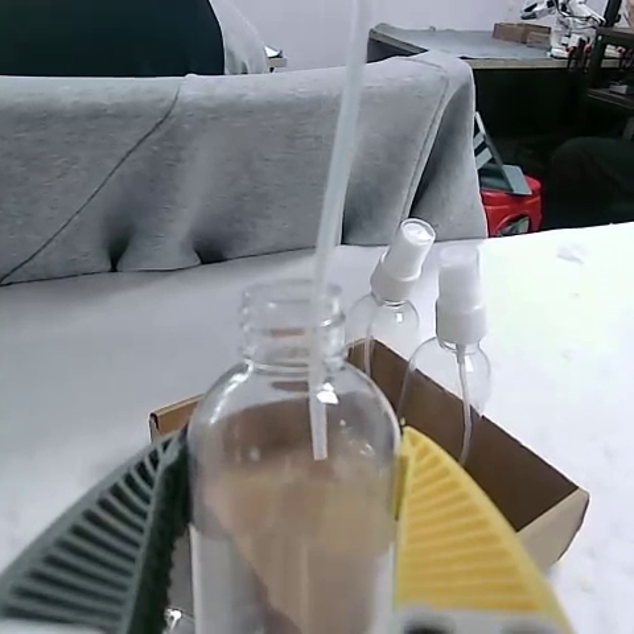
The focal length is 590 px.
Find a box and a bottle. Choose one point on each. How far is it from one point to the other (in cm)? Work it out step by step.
Box: at (539, 501), depth: about 29.3 cm
Bottle: at (295, 528), depth: about 11.2 cm
Difference in the image plane: about 13.9 cm
Depth difference = 29.3 - 11.2 = 18.1 cm
Total distance = sqrt(difference in the image plane^2 + depth difference^2) = sqrt(13.9^2 + 18.1^2) = 22.8 cm
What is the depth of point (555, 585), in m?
0.291
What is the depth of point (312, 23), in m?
1.903
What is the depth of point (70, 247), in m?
0.442
